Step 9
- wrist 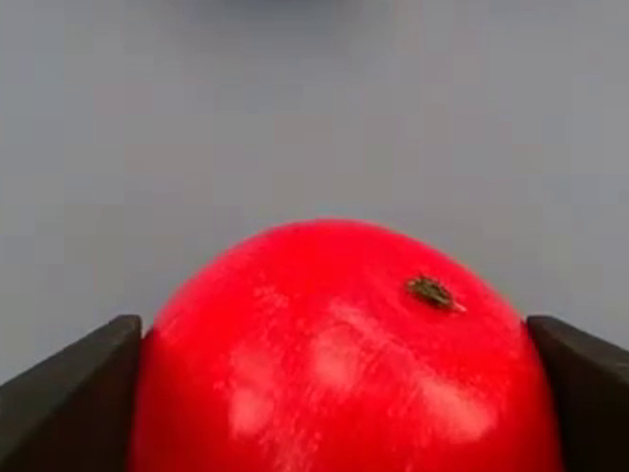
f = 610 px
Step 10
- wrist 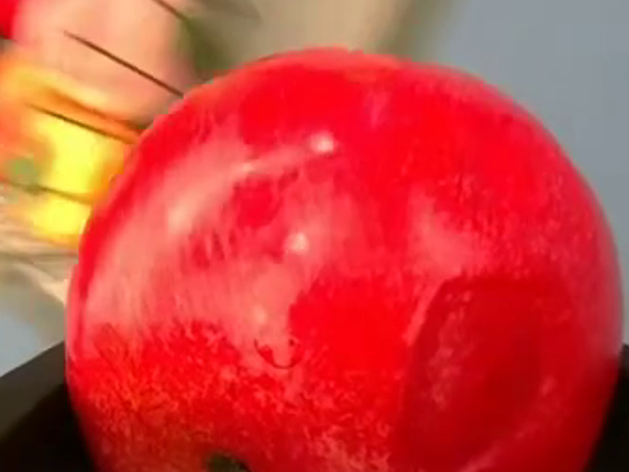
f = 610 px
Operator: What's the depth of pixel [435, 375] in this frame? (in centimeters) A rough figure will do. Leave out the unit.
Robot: 6
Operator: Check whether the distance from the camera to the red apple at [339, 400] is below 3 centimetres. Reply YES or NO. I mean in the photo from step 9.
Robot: NO.
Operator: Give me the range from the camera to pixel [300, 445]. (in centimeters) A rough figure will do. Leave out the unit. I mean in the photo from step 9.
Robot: 8
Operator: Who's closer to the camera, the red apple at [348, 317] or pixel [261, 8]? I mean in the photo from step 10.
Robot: red apple at [348, 317]
